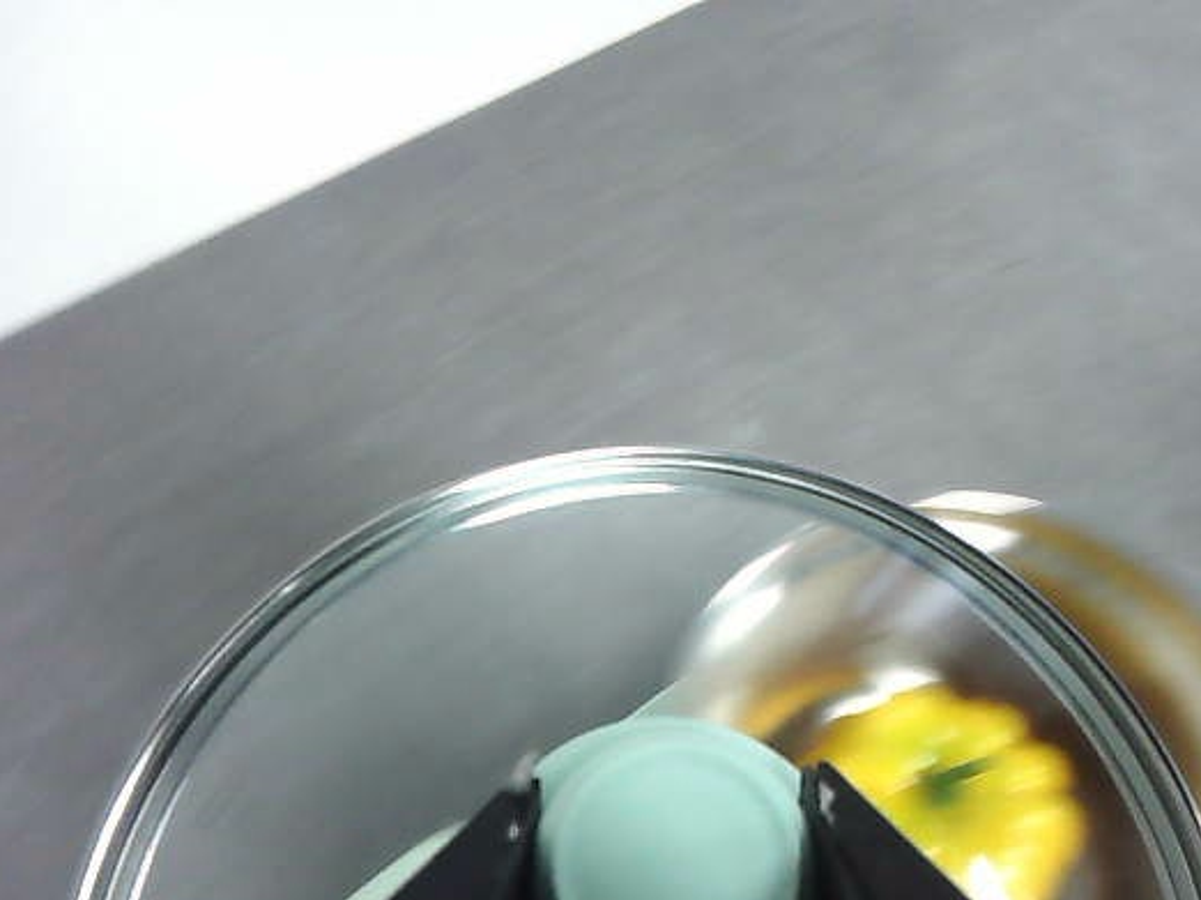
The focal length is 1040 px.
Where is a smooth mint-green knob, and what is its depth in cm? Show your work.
Location: (672, 822)
Edges: (537, 875), (804, 875)
Span in pixels = 804 - 537 = 267 px
Real span ≈ 2.6 cm
Distance = focal length · real span / span in pixels = 1040 · 2.6 / 267 = 10.1 cm
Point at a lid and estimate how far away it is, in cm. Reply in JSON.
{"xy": [534, 604], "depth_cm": 44.4}
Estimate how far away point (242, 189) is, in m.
0.55
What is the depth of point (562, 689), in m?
0.42
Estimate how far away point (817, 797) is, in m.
0.11
